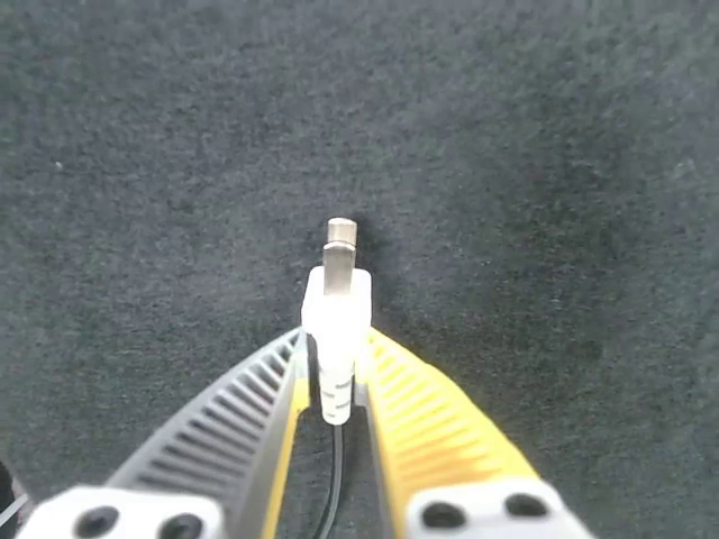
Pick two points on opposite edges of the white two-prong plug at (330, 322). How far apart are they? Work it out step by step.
Real size ≈ 1.6 cm
Opposite edges: (301, 322), (370, 322)
Apparent size = 370 - 301 = 69 px
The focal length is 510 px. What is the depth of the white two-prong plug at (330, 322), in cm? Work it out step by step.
Distance = focal length × real size / apparent size = 510 × 1.6 / 69 = 11.8 cm
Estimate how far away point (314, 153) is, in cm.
11.7
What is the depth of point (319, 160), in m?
0.118
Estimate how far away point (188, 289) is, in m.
0.133
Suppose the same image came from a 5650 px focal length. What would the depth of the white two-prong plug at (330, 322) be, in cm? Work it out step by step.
Distance = focal length × real size / apparent size = 5650 × 1.6 / 69 = 131.0 cm
